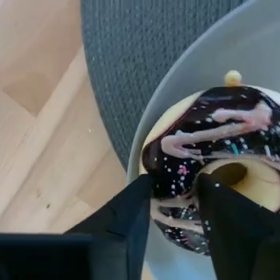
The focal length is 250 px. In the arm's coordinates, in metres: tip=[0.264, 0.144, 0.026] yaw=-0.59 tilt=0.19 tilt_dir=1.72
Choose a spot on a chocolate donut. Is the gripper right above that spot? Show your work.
Chocolate donut: pixel (173, 183)
Spot straight below the gripper: (175, 186)
Error right in the picture ≈ -0.001 m
Error up in the picture ≈ 0.003 m
Picture right, in the arm's axes = (cos(yaw), sin(yaw)) = (cos(-0.59), sin(-0.59)) = (0.831, -0.556)
Picture up, in the arm's axes = (-sin(yaw), cos(yaw)) = (0.556, 0.831)
Move = error right × picture right + error up × picture up = -0.001 × (0.831, -0.556) + 0.003 × (0.556, 0.831) = (0.001, 0.003) m
Target = tip + move = (0.264, 0.144) + (0.001, 0.003) = (0.265, 0.147) m
Length of the move = √(0.001² + 0.003²) = 0.003 m
Lined up (within 0.02 m)? 0.003 < 0.02, so yes
